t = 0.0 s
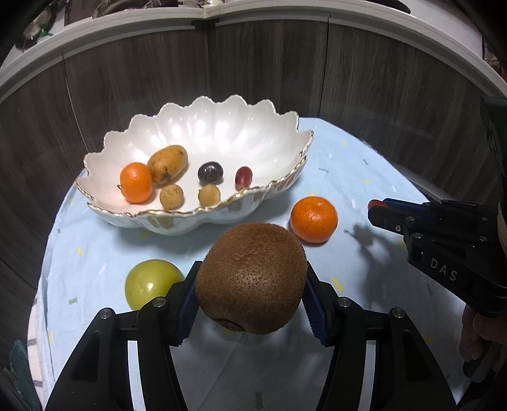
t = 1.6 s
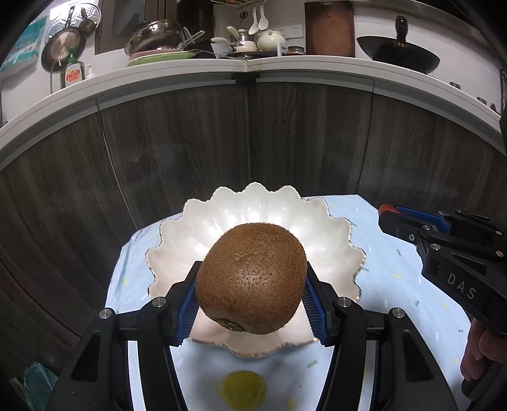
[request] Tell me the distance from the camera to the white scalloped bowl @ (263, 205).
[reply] Roughly 35 cm
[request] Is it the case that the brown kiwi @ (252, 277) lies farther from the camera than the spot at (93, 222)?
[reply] No
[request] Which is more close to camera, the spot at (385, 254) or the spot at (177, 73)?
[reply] The spot at (385, 254)
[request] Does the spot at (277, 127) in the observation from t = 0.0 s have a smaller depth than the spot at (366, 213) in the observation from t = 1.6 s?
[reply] Yes
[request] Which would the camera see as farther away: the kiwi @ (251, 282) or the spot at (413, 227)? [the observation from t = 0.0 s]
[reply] The spot at (413, 227)
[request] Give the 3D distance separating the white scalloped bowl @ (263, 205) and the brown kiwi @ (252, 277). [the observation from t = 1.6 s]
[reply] Roughly 28 cm
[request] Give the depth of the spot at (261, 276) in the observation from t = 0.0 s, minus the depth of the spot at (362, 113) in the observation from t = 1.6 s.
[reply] -28 cm
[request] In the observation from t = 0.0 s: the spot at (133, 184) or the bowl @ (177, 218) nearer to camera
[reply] The bowl @ (177, 218)
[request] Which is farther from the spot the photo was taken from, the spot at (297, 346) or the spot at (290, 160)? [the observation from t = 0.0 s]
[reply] The spot at (290, 160)
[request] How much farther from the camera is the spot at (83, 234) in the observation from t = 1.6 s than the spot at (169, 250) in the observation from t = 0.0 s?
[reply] 15 cm
